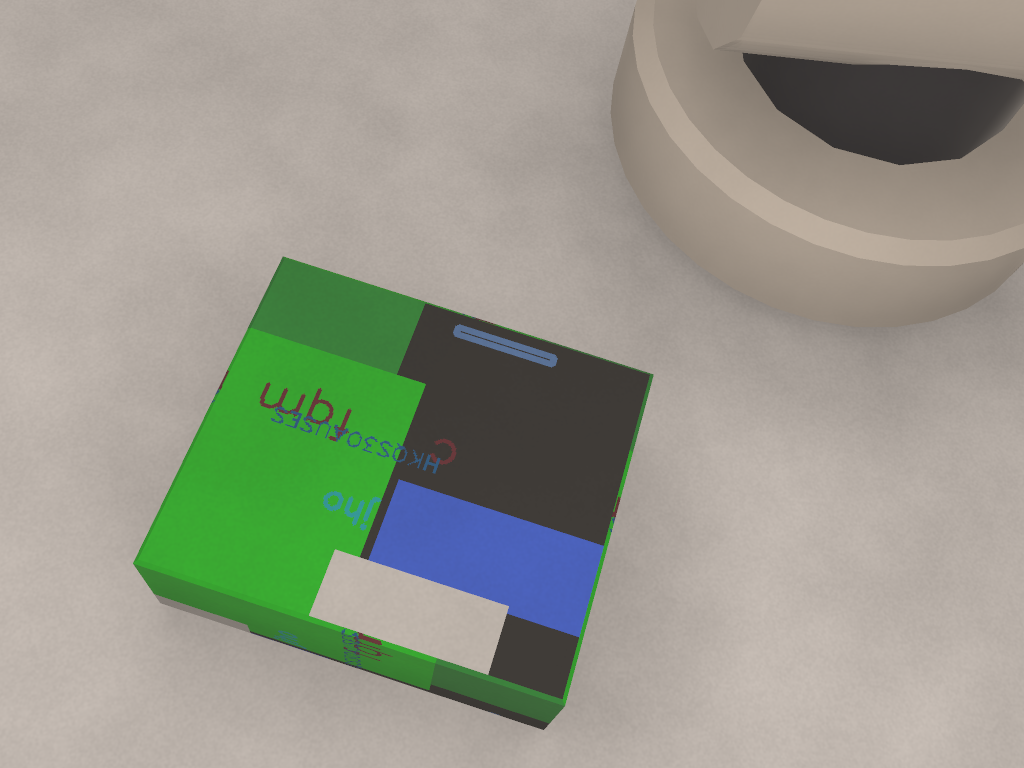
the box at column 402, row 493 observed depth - 19.7 centimeters.
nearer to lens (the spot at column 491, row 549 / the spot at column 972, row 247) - The spot at column 491, row 549.
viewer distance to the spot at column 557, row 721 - 21.0 centimeters.
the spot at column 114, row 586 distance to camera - 21.2 centimeters.
